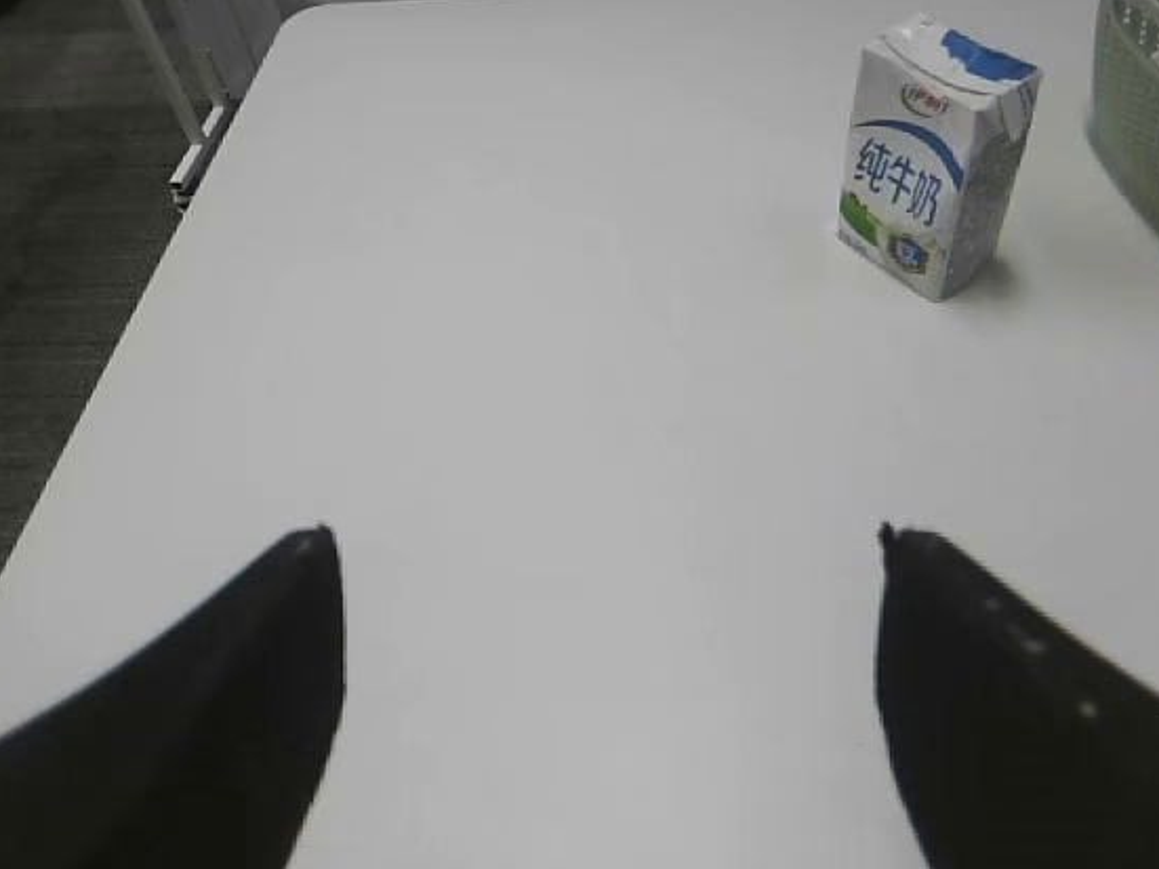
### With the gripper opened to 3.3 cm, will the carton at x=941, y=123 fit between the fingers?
nope

